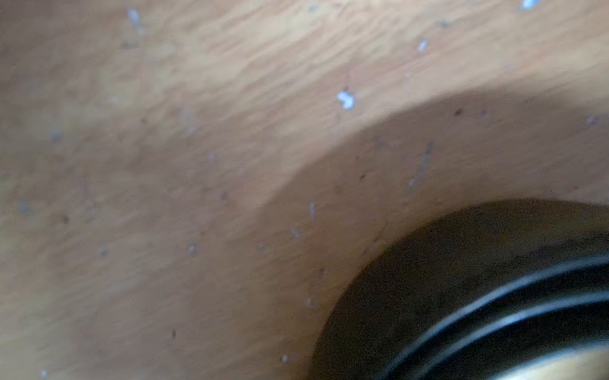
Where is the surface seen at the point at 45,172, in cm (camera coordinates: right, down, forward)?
(-5.7, -0.3, 7.3)

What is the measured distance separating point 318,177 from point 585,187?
0.072m

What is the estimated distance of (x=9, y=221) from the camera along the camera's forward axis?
0.244ft

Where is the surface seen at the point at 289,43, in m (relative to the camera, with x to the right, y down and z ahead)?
(-0.003, -0.029, 0.073)

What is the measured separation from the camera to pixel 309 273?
82 millimetres

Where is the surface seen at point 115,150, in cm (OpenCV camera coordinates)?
(-4.2, -0.8, 7.4)

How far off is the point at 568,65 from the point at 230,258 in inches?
3.64

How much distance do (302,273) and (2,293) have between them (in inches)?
2.86

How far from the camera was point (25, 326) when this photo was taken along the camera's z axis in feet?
0.259

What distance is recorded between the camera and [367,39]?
74 millimetres

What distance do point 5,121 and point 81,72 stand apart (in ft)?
0.062

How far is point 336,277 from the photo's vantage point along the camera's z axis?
0.272ft

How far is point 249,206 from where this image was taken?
7.8 centimetres

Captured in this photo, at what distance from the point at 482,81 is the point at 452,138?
1.3 cm

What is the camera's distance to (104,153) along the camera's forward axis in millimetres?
74

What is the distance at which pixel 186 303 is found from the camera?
8.1 centimetres

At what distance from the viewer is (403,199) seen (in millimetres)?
81

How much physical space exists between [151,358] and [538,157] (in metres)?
0.112
